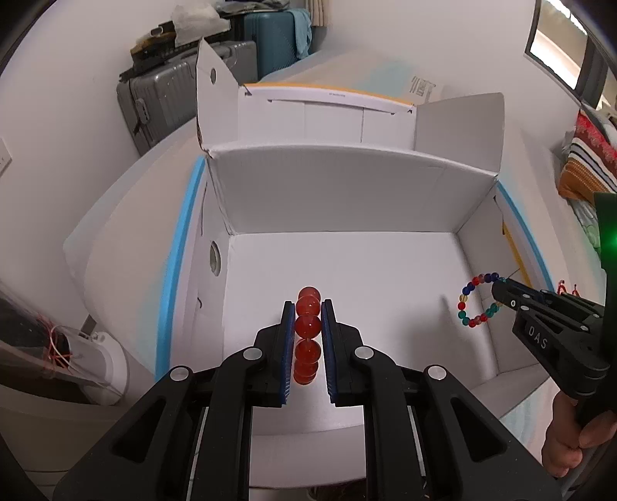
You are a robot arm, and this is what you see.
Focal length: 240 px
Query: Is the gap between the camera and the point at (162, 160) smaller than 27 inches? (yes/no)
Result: yes
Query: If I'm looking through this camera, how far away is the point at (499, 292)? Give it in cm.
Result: 15.7 centimetres
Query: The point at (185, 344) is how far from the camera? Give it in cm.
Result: 12.4 centimetres
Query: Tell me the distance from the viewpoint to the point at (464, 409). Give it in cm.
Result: 4.6 centimetres
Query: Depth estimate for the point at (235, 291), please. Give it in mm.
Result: 240 millimetres
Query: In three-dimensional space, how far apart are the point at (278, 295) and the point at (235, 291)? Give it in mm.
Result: 46 millimetres
